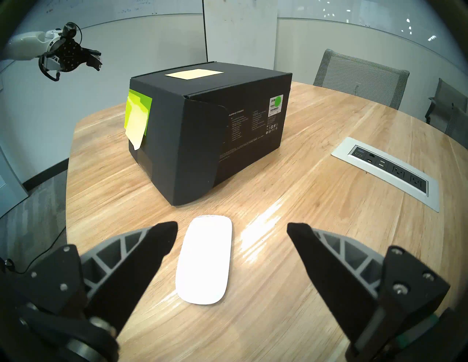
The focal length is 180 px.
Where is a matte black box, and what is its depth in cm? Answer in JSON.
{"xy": [203, 131], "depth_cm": 21.6}
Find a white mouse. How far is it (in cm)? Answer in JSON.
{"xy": [206, 259], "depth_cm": 19.3}
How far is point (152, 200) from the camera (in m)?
0.282
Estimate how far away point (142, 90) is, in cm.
27.3
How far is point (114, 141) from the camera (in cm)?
43.7
